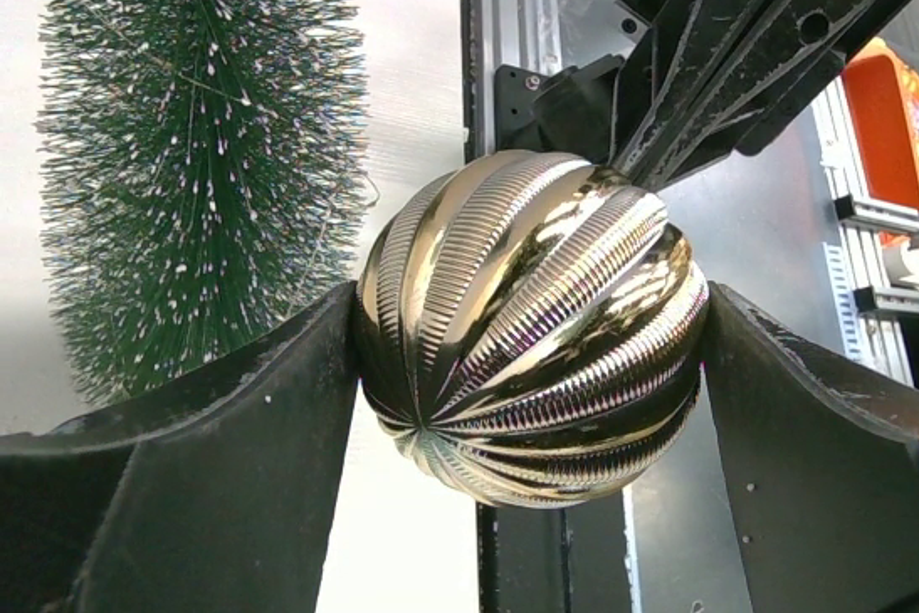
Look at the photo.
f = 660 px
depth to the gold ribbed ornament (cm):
11.6
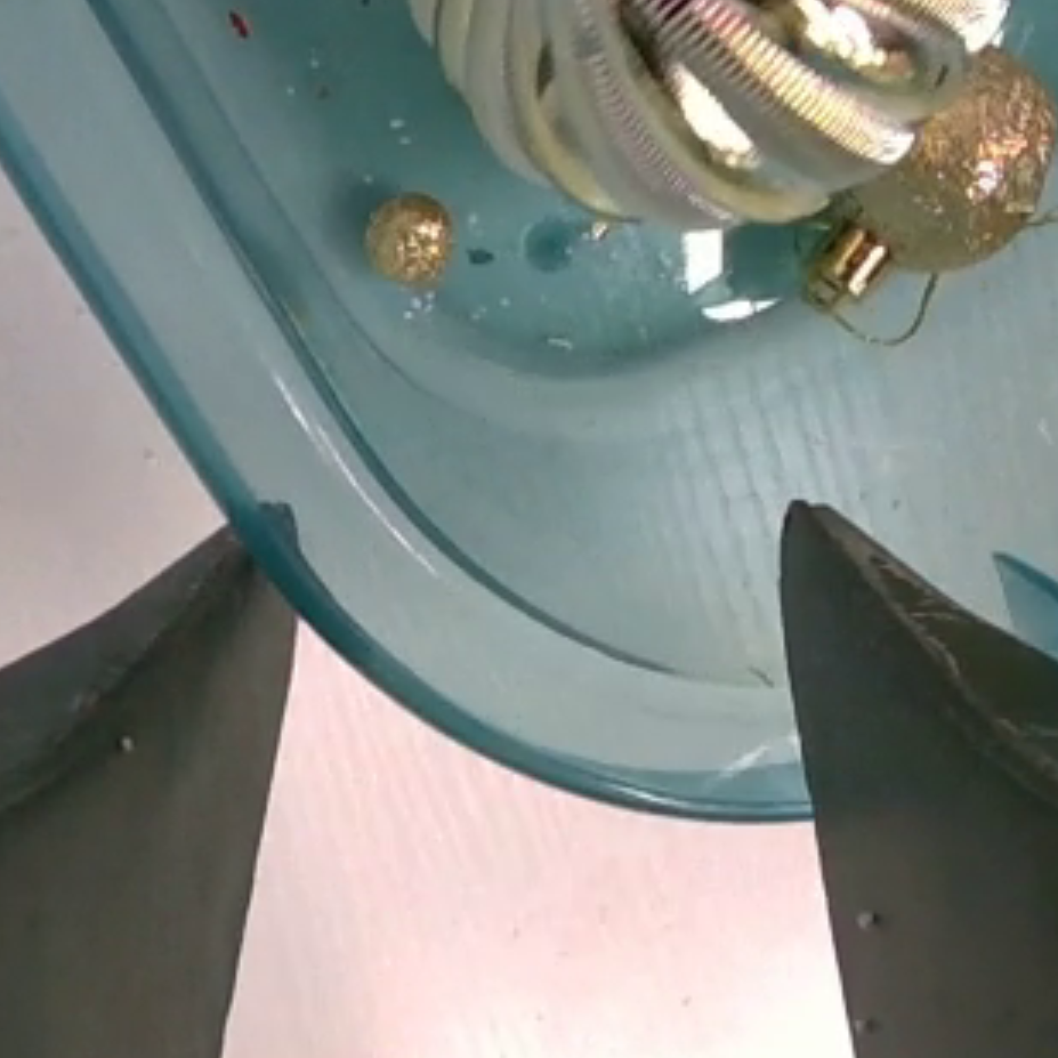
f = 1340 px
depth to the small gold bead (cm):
19.8
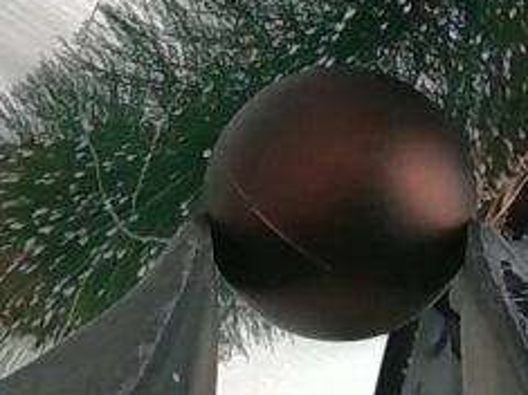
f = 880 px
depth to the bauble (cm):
13.4
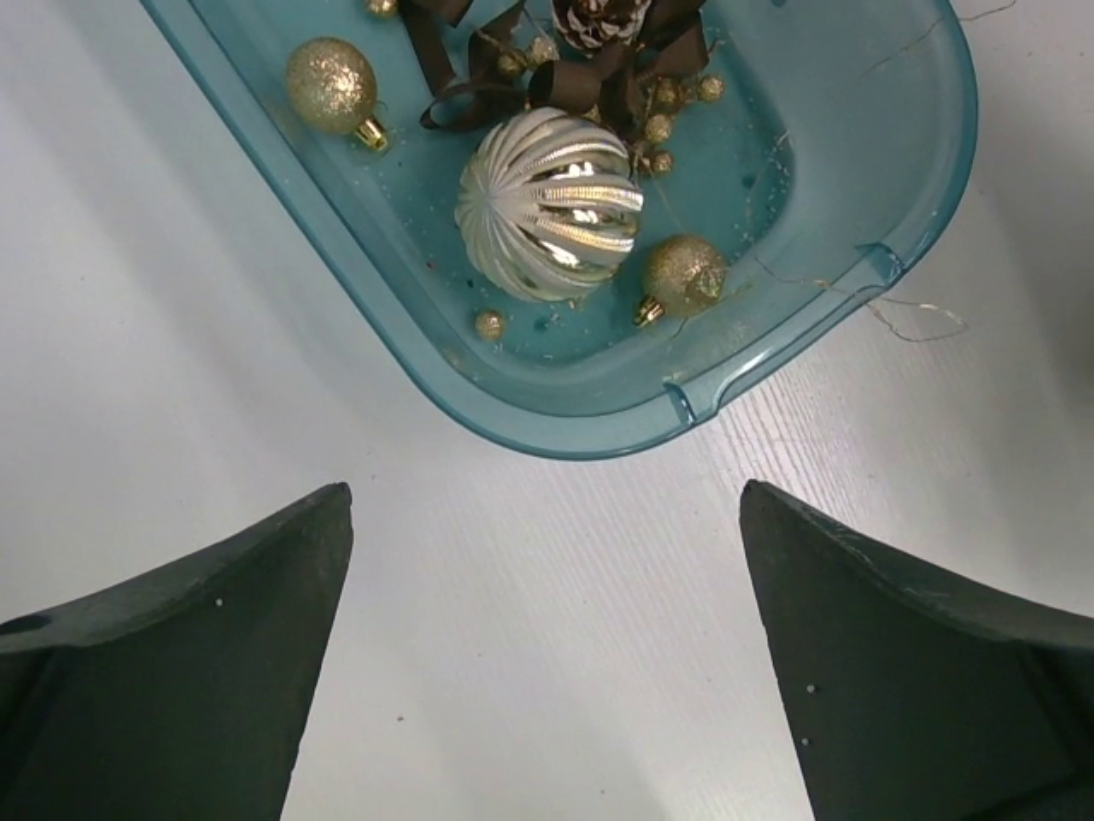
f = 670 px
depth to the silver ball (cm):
25.1
